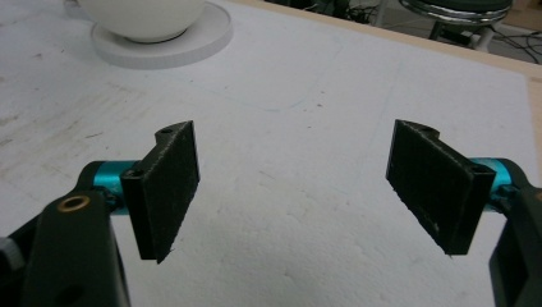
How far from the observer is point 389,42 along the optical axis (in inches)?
13.22

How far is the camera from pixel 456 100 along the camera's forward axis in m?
0.257

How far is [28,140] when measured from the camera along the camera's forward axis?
0.728ft

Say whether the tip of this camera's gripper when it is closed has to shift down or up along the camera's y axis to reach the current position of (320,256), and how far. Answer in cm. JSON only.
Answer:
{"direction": "down", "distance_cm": 5.1}

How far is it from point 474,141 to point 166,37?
1.021 ft

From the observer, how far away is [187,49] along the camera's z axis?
0.296 metres

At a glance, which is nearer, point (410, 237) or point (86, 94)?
point (410, 237)

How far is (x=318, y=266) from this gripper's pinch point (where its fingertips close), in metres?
0.074

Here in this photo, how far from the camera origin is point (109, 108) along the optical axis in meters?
0.250

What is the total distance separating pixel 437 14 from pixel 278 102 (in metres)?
0.803

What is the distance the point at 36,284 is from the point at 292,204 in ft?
0.486

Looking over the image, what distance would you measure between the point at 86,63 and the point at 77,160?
15.0cm

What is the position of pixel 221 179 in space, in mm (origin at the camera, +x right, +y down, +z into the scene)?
(-34, 18, 196)

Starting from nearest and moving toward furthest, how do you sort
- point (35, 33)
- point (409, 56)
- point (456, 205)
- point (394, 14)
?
point (456, 205)
point (409, 56)
point (35, 33)
point (394, 14)

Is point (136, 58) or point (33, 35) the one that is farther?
point (33, 35)

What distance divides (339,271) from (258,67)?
0.718 ft

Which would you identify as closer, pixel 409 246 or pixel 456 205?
pixel 456 205

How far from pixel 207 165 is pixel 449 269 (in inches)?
6.54

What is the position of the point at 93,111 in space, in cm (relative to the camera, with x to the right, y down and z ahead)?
(-15.7, -3.8, 24.6)

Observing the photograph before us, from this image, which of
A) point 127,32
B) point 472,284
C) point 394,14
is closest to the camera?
point 472,284

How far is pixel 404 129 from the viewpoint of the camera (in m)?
0.103

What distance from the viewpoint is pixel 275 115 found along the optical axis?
0.796 feet

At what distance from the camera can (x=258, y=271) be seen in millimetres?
155

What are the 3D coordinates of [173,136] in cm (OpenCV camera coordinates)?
(-3.3, -0.6, 9.3)

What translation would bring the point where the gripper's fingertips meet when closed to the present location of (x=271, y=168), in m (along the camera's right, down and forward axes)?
(-0.008, 0.002, 0.091)

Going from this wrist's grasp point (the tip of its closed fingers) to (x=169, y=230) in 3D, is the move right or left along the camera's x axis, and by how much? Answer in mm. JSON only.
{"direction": "left", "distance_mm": 40}

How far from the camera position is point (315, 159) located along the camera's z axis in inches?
8.21
